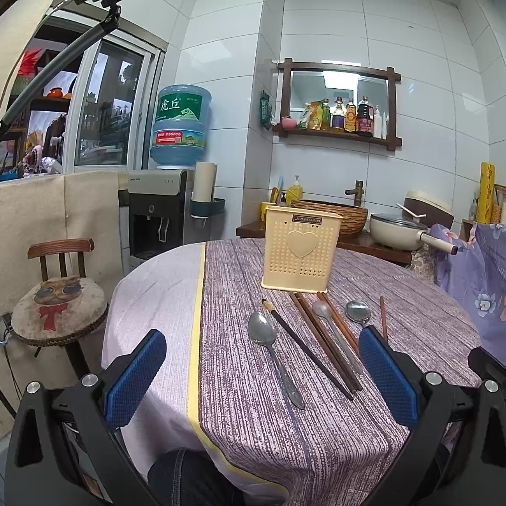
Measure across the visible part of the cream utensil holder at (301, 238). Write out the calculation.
Physical size ≈ 12.9 cm
Edges: (265, 246), (333, 253)
Apparent size = √((333 − 265)² + (253 − 246)²) = 68 px
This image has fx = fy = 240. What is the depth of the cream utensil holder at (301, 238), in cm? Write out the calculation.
Distance = focal length × physical size / apparent size = 240 × 12.9 / 68 = 45.5 cm
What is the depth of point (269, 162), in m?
1.348
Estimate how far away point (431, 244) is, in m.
0.772
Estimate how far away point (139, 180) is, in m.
0.905
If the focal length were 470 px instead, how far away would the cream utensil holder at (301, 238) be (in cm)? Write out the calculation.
Distance = focal length × physical size / apparent size = 470 × 12.9 / 68 = 89.2 cm
